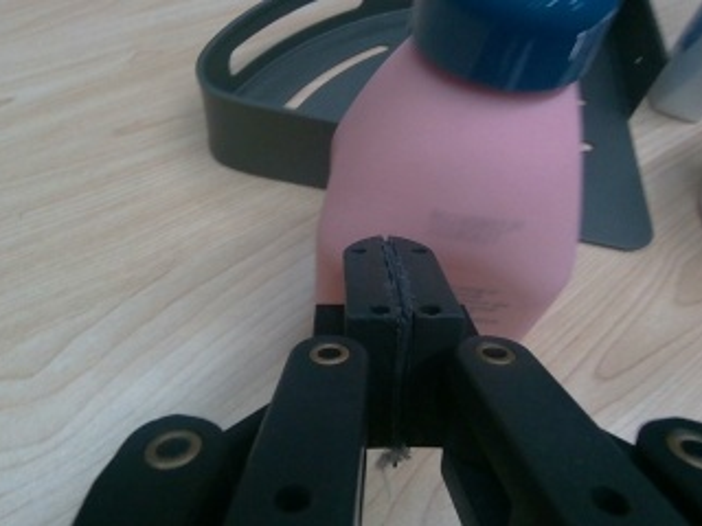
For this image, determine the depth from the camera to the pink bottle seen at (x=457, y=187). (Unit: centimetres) ~11.8 cm.
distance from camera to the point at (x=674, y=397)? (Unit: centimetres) ~18.2 cm.
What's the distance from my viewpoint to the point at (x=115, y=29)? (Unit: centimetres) ~29.1 cm.
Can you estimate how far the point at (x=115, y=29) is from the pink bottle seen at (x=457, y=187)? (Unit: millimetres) ~276 mm.
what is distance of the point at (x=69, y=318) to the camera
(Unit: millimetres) ~178 mm.
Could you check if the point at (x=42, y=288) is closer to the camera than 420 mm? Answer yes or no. Yes.
